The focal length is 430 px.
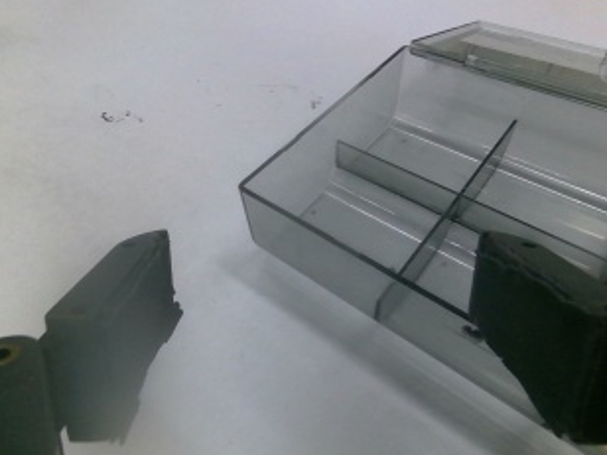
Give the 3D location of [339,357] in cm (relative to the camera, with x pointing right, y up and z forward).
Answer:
(1.3, -4.8, 15.9)

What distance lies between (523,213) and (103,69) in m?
0.286

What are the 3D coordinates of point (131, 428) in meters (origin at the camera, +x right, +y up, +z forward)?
(-0.060, -0.070, 0.146)

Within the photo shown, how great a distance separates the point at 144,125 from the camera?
25.6cm

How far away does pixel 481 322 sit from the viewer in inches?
3.66

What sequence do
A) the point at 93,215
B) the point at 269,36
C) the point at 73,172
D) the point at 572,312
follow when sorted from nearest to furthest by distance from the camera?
1. the point at 572,312
2. the point at 93,215
3. the point at 73,172
4. the point at 269,36

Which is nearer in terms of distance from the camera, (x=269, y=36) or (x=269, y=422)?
(x=269, y=422)

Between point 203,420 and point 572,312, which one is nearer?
point 572,312

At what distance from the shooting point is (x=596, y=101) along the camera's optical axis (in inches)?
7.20

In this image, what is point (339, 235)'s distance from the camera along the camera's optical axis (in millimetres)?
194

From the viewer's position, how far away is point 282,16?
0.336 metres

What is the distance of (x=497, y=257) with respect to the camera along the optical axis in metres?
0.086

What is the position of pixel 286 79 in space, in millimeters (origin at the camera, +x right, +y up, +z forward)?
(-11, 96, 279)

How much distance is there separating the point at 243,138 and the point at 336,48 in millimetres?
111

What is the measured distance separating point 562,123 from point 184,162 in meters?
0.184

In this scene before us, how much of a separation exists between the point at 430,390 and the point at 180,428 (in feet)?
0.287

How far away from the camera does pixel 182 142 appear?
0.799 ft

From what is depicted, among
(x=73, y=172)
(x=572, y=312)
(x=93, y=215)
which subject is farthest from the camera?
(x=73, y=172)

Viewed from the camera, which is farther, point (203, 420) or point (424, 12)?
point (424, 12)

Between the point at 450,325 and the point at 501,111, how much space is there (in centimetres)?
12.7

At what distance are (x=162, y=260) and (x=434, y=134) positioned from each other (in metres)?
0.183

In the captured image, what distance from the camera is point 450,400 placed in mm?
148

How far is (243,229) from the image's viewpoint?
200 millimetres
